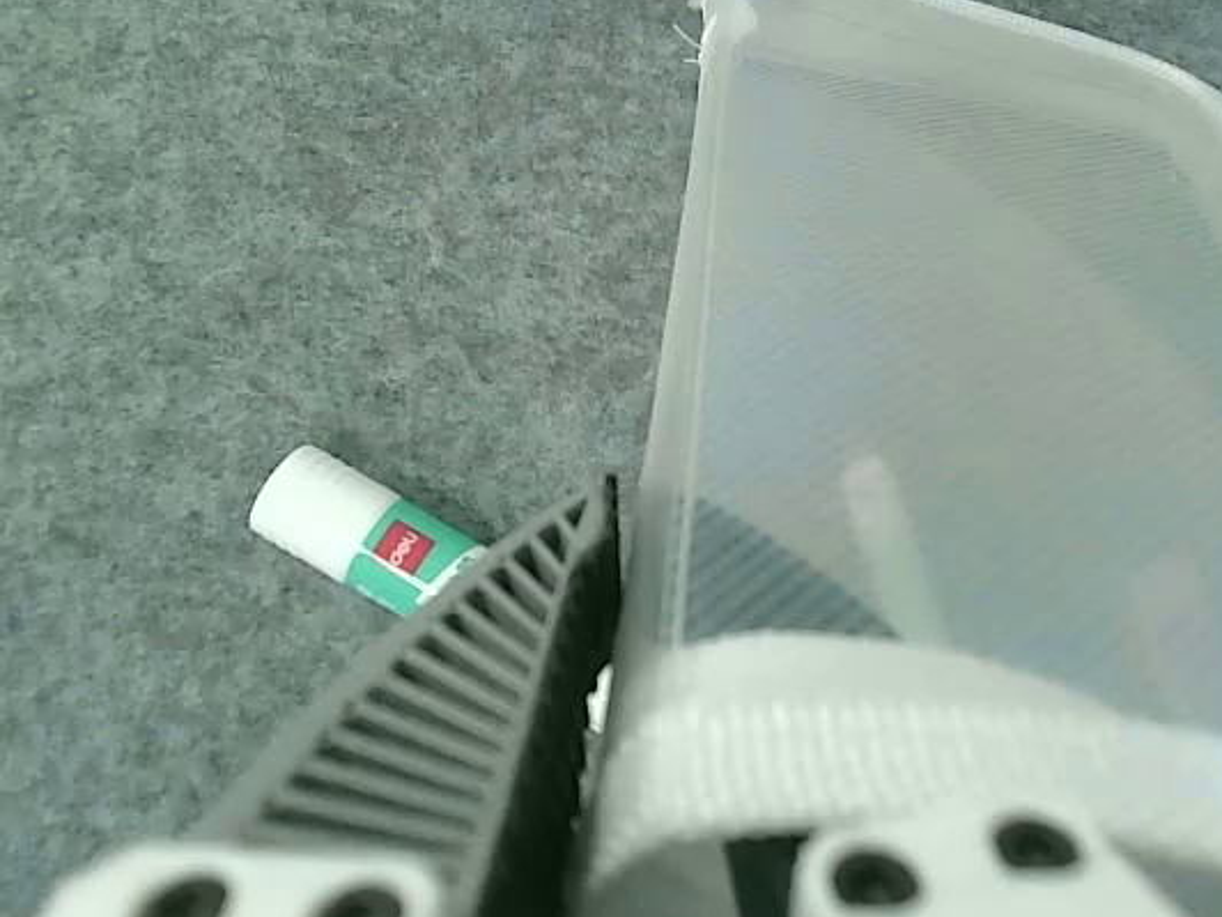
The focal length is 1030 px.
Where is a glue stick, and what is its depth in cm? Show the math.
Position in the image: (352, 522)
Edges: (337, 579), (389, 488)
Span in the image = sqrt((389 - 337)^2 + (579 - 488)^2) = 105 px
True span ≈ 1.9 cm
Distance from the camera = focal length * true span / span in the image = 1030 * 1.9 / 105 = 18.6 cm
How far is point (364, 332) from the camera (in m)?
0.220
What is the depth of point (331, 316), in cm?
22.0
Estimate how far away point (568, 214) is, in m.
0.231
